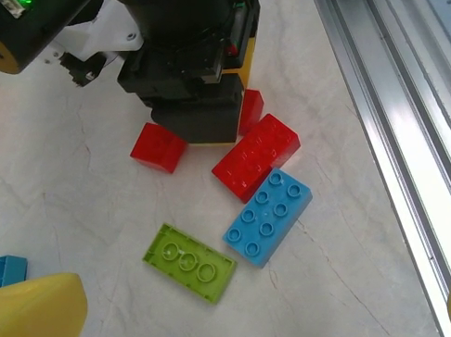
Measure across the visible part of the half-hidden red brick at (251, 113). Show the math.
Physical size ≈ 3.3 cm
Edges: (248, 130), (256, 89)
Size in the image = √((256 - 248)² + (130 - 89)²) = 42 px
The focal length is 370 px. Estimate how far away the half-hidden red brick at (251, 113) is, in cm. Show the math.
Distance = focal length · physical size / size in the image = 370 · 3.3 / 42 = 29.1 cm
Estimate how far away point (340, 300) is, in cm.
23.6
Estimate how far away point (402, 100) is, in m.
0.283
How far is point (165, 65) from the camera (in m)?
0.203
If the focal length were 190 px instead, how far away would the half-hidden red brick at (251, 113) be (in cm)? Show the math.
Distance = focal length · physical size / size in the image = 190 · 3.3 / 42 = 14.9 cm
